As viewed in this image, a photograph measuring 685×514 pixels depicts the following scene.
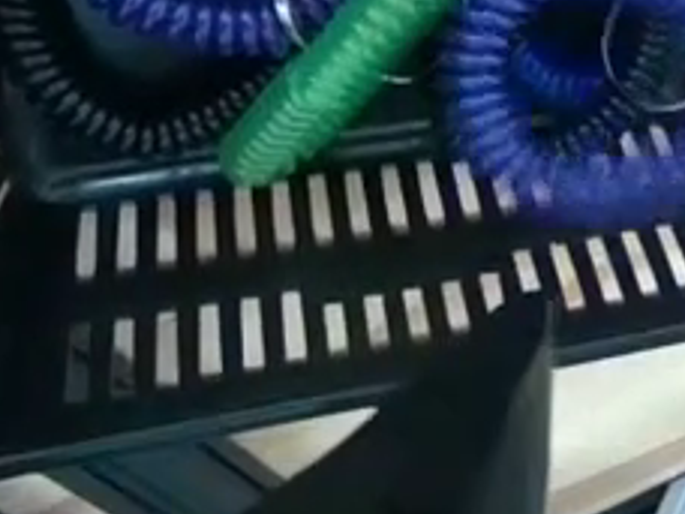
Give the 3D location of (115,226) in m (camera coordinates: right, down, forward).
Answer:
(-0.040, -0.006, 0.190)

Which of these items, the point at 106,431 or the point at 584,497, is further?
the point at 584,497

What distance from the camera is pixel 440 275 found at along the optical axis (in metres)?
0.18

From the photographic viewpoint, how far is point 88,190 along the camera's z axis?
0.628ft

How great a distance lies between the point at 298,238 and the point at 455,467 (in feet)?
0.39

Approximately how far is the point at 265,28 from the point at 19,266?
2.49 inches

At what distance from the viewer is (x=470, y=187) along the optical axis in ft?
0.61

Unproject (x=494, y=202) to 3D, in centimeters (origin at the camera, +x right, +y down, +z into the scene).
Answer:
(2.9, -1.0, 18.4)

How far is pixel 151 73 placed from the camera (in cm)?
18.0

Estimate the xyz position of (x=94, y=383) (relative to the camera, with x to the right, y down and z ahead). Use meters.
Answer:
(-0.038, 0.019, 0.171)

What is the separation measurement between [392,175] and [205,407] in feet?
0.18

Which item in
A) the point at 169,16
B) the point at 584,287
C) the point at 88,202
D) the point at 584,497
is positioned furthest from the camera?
the point at 584,497

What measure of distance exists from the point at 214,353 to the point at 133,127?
0.04 m

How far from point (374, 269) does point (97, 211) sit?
5.2cm

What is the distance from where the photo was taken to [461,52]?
0.486ft

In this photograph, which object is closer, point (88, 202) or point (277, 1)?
point (277, 1)

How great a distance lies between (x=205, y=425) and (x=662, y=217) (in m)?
0.08

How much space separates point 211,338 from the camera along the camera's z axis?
17.4 centimetres

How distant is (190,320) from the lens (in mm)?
177

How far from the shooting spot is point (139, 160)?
7.45 inches

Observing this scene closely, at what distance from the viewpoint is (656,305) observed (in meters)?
0.17

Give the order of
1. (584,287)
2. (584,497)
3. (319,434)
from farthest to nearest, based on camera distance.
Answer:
1. (584,497)
2. (319,434)
3. (584,287)
